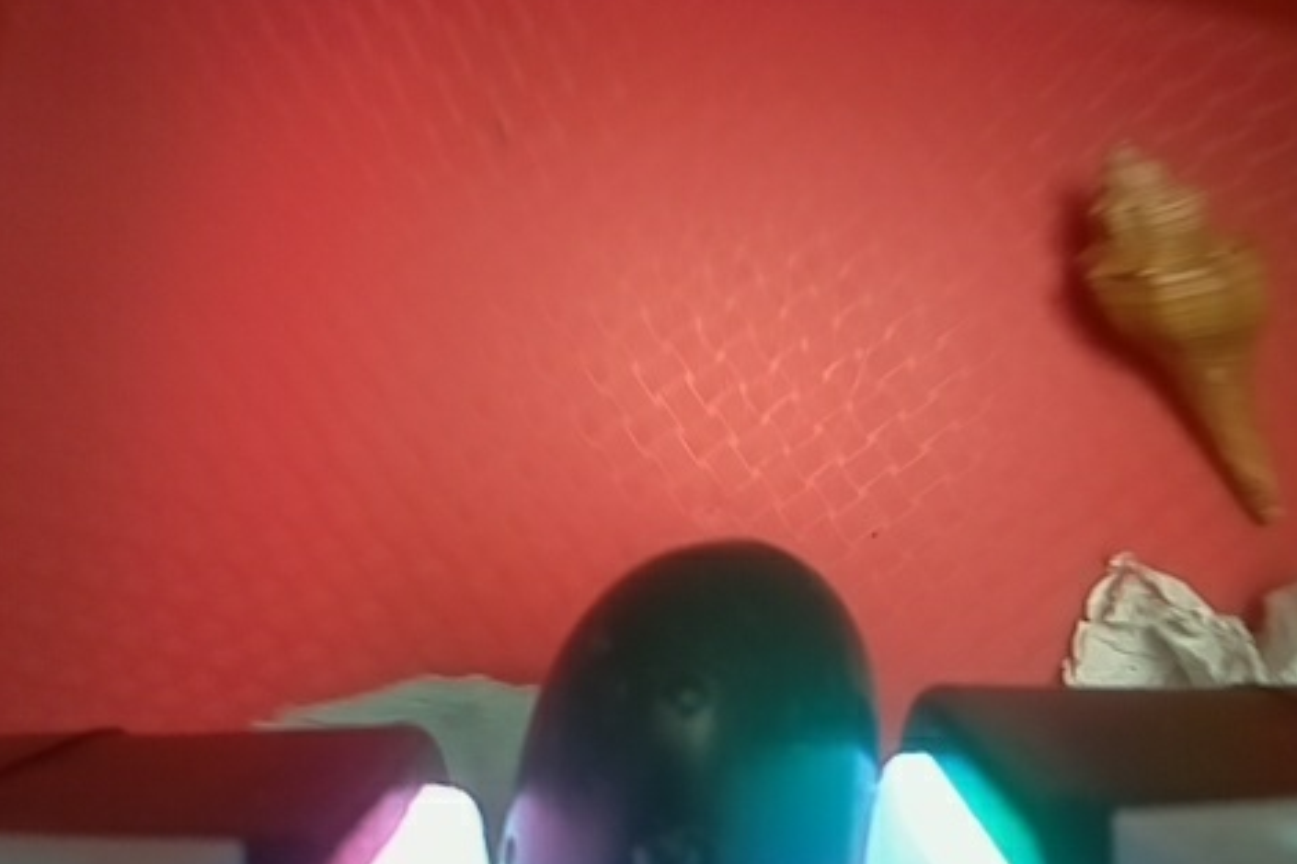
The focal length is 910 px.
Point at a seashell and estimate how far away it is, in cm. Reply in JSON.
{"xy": [1174, 288], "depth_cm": 16.6}
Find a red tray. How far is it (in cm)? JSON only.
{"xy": [426, 194], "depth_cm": 19.4}
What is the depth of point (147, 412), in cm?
19.3
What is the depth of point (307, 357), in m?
0.193
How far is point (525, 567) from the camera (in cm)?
18.9
